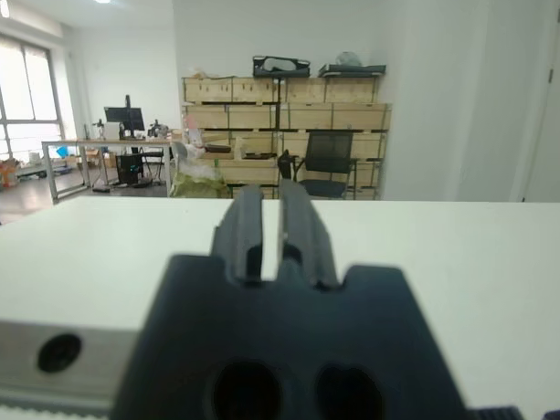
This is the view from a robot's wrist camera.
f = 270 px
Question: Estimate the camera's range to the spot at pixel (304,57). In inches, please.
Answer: It's roughly 98.2 in from the lens.

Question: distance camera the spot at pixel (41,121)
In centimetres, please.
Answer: Maybe 372.3 cm.

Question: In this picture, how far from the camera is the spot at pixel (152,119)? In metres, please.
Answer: Estimated at 3.572 m.

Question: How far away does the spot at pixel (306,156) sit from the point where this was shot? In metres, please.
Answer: Estimated at 2.419 m.

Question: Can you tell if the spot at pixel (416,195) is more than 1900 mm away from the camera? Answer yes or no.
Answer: Yes

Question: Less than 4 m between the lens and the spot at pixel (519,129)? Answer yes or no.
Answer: Yes

